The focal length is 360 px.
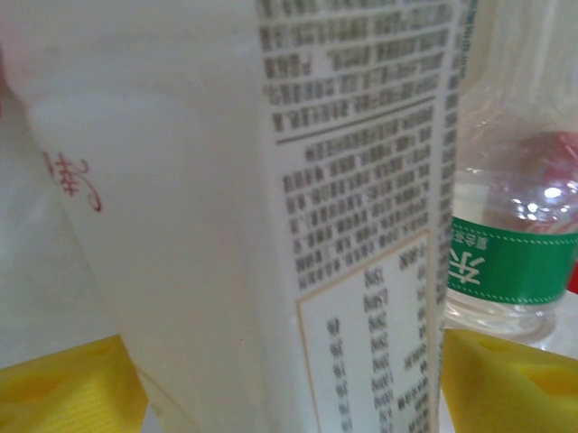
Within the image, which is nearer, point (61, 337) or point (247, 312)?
point (247, 312)

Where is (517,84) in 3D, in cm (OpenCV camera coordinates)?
(7.5, -4.4, 11.6)

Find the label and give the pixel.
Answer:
[361, 225]

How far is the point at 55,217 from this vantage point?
0.094 metres

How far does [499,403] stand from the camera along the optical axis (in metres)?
0.067

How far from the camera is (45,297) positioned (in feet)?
0.331

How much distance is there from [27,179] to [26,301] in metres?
0.036

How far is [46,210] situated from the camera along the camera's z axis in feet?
0.304

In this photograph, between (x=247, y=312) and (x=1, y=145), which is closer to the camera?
(x=247, y=312)

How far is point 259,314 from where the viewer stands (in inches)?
1.94

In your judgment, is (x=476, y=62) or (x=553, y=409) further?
(x=476, y=62)

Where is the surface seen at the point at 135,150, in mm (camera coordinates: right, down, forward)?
(-20, -9, 46)

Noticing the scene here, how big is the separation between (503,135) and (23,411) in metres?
0.147

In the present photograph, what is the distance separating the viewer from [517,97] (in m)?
0.118

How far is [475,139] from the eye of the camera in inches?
4.69

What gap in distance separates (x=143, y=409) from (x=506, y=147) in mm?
139

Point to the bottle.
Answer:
(515, 207)

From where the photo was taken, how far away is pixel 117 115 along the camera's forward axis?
0.045 metres
